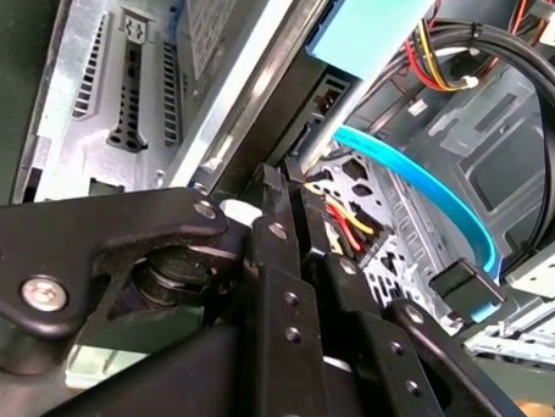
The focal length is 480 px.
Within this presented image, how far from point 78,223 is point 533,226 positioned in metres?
0.232

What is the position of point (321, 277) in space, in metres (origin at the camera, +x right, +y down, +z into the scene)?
(0.011, 0.017, 0.120)

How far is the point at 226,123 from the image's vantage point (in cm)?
14.3

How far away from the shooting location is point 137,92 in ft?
0.678

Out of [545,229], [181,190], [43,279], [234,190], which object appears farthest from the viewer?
[545,229]

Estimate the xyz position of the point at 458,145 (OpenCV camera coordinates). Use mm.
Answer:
(106, -37, 292)

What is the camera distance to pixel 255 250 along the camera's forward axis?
4.17 inches

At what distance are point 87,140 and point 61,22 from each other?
0.080 metres

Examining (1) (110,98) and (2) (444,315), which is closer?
(1) (110,98)

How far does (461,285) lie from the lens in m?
0.143

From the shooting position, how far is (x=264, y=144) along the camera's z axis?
14.7 centimetres

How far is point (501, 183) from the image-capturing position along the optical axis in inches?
10.97

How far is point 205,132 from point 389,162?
3.88 inches

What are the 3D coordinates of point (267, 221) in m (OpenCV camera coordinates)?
(-0.003, 0.003, 0.122)

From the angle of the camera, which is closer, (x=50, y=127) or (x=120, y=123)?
(x=50, y=127)

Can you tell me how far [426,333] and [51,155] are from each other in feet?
0.332

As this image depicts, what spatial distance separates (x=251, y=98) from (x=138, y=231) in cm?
6.1

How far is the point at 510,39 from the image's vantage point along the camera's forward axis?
0.773 ft

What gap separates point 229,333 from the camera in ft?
0.279

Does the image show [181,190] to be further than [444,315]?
No

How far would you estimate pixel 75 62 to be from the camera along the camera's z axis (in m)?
0.104

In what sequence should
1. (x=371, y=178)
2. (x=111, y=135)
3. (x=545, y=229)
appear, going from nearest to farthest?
(x=111, y=135) → (x=545, y=229) → (x=371, y=178)

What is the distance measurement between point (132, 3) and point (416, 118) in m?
0.195
